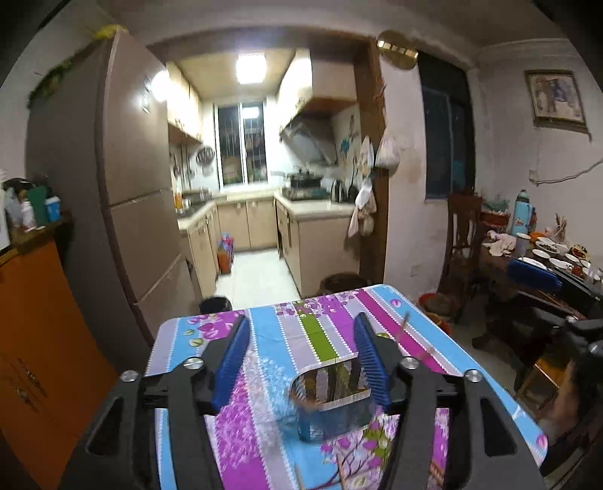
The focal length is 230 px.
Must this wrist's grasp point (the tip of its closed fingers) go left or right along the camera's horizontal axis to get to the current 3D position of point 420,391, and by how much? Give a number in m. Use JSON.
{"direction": "right", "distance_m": 0.039}

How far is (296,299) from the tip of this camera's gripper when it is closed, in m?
1.96

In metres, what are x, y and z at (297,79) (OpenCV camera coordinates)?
(-0.024, -1.555, 1.603)

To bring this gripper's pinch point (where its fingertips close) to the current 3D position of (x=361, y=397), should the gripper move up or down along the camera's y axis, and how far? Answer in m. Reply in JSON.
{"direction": "down", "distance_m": 0.147}

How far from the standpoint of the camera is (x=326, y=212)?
1680 mm

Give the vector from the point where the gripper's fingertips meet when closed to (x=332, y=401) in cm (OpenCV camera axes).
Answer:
(4.1, 14.9, 12.1)

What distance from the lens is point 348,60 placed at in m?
1.27

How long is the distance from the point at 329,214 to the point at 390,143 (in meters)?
0.68

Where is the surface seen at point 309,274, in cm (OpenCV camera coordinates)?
(6.8, 13.9, 185.4)

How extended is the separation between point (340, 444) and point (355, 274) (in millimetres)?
1572

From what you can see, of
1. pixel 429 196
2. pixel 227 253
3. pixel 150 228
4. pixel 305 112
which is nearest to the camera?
pixel 150 228

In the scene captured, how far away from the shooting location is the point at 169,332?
0.57m

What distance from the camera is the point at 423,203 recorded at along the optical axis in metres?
1.53

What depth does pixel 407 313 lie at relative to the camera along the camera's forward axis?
612mm

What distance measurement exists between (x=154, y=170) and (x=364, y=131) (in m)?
1.36

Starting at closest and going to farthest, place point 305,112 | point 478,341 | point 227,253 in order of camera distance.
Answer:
1. point 478,341
2. point 305,112
3. point 227,253

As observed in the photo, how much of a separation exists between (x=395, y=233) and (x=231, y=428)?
1.53 metres

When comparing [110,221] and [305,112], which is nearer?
[110,221]

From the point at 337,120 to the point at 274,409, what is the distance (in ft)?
7.34

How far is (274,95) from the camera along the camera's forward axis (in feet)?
9.34

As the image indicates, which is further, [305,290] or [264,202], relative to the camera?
[264,202]

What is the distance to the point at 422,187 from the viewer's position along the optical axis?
1476 millimetres

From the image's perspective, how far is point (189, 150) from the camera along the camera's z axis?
280.4 centimetres

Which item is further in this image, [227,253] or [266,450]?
[227,253]

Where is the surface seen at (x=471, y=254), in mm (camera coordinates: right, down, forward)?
(1518, -20, 1659)

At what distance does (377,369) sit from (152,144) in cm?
111.3

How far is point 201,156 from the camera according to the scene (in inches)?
113.82
